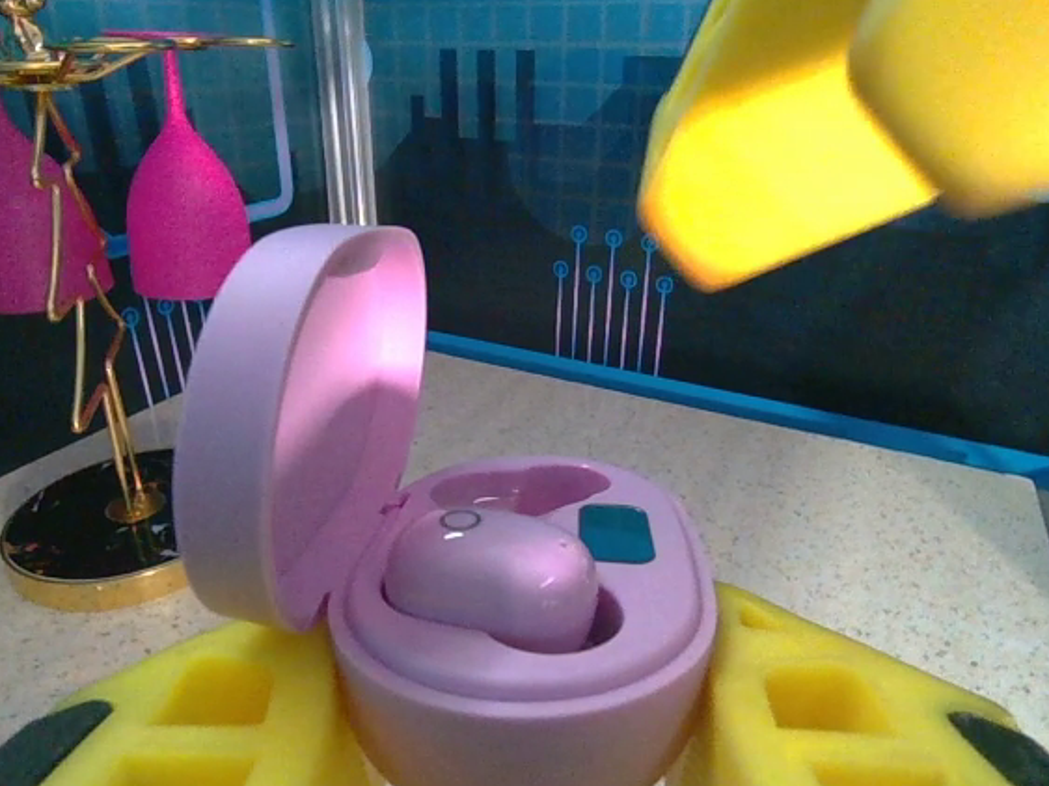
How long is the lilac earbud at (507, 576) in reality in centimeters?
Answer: 2.1 cm
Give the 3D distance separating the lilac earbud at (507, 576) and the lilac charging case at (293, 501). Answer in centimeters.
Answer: 2.2 cm
